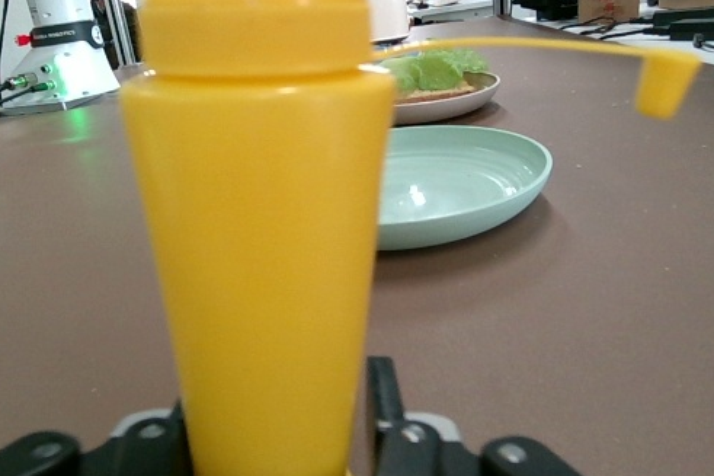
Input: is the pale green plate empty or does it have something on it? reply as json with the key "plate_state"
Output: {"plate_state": "empty"}
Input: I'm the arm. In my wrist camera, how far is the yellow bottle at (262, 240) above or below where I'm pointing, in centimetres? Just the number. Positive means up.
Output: 6.2
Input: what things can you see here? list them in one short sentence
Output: there's a yellow bottle, a pale green plate, another plate with lettuce on bread, gripper fingers, and part of a white robot on a brown table.
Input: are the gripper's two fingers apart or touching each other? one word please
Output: apart
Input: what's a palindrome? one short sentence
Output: a palindrome is a word or phrase that reads the same forwards and backwards, like "level".
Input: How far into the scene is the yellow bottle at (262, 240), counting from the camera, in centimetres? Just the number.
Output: 7.6
